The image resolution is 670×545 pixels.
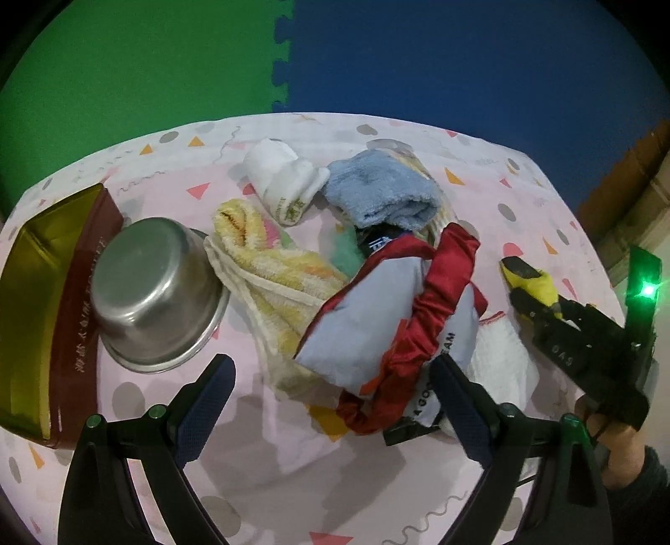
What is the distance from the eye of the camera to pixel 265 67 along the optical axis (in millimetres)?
267

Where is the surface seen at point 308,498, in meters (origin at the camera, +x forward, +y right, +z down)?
(0.117, -0.015, 0.130)

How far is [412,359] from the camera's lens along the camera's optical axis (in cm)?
11.1

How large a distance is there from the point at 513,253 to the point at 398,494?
0.267 metres

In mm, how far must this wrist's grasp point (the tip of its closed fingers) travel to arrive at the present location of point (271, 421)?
63

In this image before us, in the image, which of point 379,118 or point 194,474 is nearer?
point 194,474

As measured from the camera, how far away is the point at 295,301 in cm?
13.4

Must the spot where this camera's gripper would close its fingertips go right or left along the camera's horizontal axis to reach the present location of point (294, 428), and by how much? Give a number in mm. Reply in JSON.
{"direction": "left", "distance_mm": 24}

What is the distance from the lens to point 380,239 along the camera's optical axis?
16.8cm

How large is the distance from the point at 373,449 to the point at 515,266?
214mm

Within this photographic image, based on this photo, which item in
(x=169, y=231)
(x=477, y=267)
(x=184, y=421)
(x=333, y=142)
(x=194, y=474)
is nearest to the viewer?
(x=184, y=421)

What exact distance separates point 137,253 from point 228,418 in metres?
0.125

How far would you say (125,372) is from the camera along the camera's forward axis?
13.6 cm

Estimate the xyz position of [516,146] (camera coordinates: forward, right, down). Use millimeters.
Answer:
(405, 406, -307)

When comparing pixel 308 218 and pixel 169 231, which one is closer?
pixel 169 231

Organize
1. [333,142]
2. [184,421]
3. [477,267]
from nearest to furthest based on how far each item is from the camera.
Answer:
[184,421], [477,267], [333,142]

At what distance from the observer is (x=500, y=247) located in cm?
24.3

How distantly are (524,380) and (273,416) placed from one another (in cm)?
17.6

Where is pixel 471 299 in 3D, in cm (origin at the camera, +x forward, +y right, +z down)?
(12.6, 7.5, 0.8)

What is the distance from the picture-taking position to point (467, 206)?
10.57 inches

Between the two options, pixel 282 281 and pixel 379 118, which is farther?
pixel 379 118

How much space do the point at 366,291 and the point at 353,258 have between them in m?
0.078

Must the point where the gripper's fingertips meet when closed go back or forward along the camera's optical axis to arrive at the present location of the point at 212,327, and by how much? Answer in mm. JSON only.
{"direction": "forward", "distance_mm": 33}

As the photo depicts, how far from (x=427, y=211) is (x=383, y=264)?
0.295 feet

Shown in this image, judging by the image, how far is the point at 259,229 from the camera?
148 millimetres

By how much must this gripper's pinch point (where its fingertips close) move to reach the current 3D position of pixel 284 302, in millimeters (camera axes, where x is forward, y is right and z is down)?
(5, -26, -26)

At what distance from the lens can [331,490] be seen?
0.121 meters
